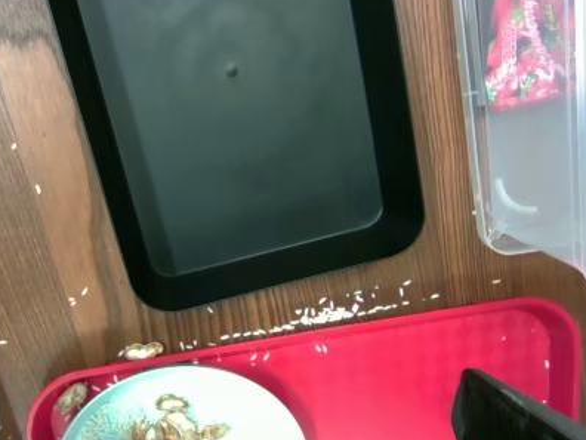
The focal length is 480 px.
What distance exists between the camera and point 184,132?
309mm

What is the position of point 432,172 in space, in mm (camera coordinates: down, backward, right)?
(-33, -353, 96)

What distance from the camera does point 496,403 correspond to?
8.6 cm

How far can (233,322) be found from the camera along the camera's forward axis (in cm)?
34.2

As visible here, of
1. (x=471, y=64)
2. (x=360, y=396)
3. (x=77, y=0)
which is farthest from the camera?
(x=360, y=396)

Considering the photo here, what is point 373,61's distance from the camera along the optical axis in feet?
1.074

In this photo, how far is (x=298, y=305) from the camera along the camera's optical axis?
13.79 inches

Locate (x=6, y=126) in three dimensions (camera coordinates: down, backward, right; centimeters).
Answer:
(-6.0, -28.5, -18.3)

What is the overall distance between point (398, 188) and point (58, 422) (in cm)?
29.4

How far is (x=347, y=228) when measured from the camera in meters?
0.347

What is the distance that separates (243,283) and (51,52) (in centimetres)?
19.5

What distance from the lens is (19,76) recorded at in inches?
11.07

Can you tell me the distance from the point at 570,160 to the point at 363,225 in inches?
5.11

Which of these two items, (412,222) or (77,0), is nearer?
(77,0)

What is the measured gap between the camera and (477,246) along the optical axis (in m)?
0.372

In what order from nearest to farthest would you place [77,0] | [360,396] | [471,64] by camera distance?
[77,0]
[471,64]
[360,396]

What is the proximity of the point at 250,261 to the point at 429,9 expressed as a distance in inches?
8.06

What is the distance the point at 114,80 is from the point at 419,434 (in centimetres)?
34.8

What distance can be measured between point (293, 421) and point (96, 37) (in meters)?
0.293

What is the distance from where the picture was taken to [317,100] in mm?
324

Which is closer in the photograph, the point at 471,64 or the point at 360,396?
the point at 471,64

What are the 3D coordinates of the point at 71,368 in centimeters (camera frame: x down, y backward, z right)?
(10.6, -32.3, -15.7)

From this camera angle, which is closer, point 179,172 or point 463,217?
point 179,172
